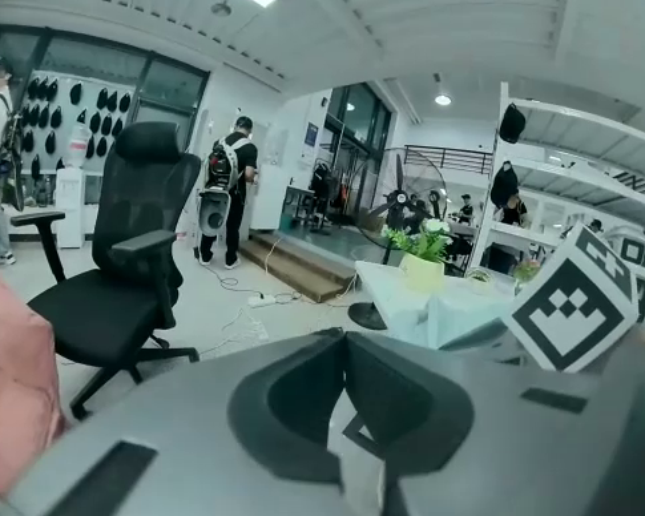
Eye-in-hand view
- What's the camera-distance offset of pixel <318, 111> beyond pixel <305, 281>? No need to be exact. Reply in plain English.
- By about 1.5 m.
- Range to pixel <178, 257>? No need to be exact. Reply in plain English.
- 2.0 m or so.
- Tell me the distance between the camera and pixel <408, 181>. No need to be exact. Reply in plain English.
- Its depth is about 1.4 m.
- does pixel <270, 306> exceed 3 m in distance from the camera
- No
- For this image, determine the depth of pixel <185, 226>. No need to be exact. Reply in plain English.
- About 2.2 m from the camera.
- Pixel <232, 146> — depth? No need to be exact. Reply in plain English.
- It's 1.7 m away.
